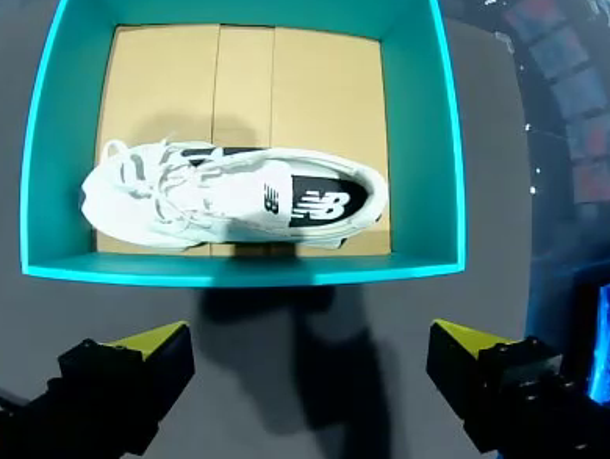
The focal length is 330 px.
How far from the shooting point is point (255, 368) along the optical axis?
1.207 feet

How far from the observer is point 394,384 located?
15.94 inches

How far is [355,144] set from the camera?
0.39m

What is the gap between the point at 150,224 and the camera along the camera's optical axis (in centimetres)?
27.2

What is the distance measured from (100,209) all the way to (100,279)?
94mm

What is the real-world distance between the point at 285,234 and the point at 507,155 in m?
0.40

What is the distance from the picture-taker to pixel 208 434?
0.36 m

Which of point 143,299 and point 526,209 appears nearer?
point 143,299

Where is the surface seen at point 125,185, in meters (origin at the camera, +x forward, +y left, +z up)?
(0.264, 0.160, 0.037)

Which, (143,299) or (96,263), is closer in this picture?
(96,263)

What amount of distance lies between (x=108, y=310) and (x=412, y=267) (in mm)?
331

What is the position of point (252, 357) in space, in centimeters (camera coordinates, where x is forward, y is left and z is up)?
(36.7, 6.2, -15.1)

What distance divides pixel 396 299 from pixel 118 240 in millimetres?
341

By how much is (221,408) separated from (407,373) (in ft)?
0.81

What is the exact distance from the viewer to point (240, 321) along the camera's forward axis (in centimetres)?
36.4

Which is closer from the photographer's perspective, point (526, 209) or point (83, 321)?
point (83, 321)

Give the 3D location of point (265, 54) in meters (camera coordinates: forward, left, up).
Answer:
(0.360, 0.049, 0.211)

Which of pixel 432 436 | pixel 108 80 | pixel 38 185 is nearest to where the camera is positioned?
pixel 38 185

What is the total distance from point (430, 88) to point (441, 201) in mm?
113

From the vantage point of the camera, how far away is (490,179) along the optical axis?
43.6cm

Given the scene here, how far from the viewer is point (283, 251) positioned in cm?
36.9

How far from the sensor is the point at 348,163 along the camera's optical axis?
10.91 inches

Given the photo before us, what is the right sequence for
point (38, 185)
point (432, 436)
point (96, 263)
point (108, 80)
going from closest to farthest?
point (38, 185) < point (96, 263) < point (108, 80) < point (432, 436)
